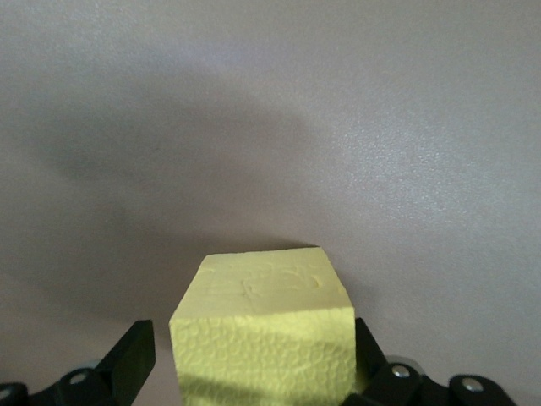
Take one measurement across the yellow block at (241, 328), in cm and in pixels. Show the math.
True span ≈ 5.8 cm
Edges: (171, 330), (353, 326)
Apparent span = √((353 - 171)² + (330 - 326)²) = 182 px
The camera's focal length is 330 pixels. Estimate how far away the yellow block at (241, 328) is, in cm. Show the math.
Distance from the camera = focal length · true span / apparent span = 330 · 5.8 / 182 = 10.5 cm
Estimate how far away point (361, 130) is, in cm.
15.1
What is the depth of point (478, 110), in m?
0.150
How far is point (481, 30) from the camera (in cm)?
14.3
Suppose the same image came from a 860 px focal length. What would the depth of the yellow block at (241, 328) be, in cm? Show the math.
Distance from the camera = focal length · true span / apparent span = 860 · 5.8 / 182 = 27.4 cm
